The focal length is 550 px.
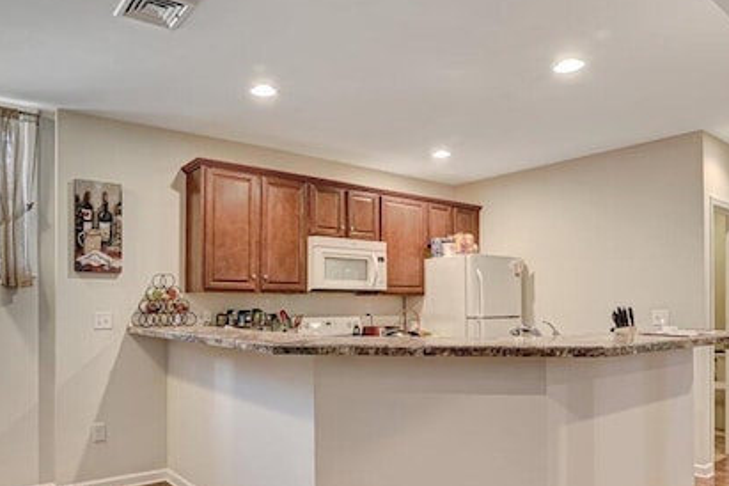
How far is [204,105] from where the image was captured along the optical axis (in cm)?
358

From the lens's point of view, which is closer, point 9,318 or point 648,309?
point 9,318

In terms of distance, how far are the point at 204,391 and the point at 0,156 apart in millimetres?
1968

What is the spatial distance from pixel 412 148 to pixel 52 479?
3669mm

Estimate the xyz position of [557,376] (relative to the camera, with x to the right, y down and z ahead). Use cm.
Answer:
(79, 57, 237)

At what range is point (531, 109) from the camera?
3.89 metres

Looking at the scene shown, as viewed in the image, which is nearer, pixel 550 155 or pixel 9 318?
pixel 9 318

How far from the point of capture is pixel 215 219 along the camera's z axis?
153 inches

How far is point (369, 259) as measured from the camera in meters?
4.91

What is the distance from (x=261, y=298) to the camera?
4.43 meters

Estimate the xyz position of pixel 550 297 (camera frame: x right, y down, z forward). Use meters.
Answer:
(1.67, 0.51, 5.25)

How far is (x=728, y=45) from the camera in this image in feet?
10.1

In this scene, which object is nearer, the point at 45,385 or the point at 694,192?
the point at 45,385

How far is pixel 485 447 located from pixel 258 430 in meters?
1.13

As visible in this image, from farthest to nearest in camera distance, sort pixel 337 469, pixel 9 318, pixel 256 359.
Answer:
1. pixel 9 318
2. pixel 256 359
3. pixel 337 469

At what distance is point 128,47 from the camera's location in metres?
2.75

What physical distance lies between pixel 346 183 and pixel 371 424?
286 centimetres

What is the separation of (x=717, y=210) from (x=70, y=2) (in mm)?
4816

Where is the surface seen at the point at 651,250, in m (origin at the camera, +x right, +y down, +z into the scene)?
(2.20, 0.09, 4.61)

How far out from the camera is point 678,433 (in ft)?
10.6

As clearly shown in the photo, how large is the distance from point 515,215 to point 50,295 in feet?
13.8

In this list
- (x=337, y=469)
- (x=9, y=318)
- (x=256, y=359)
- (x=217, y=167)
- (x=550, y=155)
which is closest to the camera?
(x=337, y=469)

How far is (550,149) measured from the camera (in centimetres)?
491
